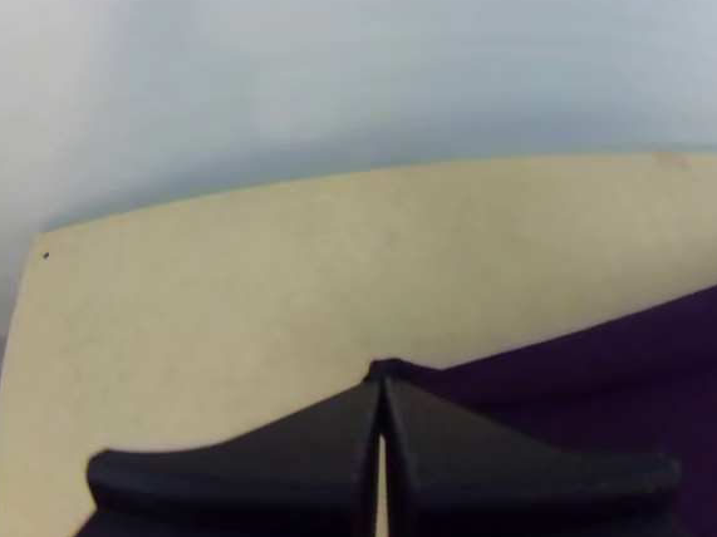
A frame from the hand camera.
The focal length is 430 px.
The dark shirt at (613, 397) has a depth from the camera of 21.5 cm.
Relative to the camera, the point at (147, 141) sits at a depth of 29.5 cm.
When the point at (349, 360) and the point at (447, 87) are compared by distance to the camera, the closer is the point at (349, 360).
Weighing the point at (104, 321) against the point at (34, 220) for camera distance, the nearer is the point at (104, 321).
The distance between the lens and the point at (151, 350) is 25.1 cm.
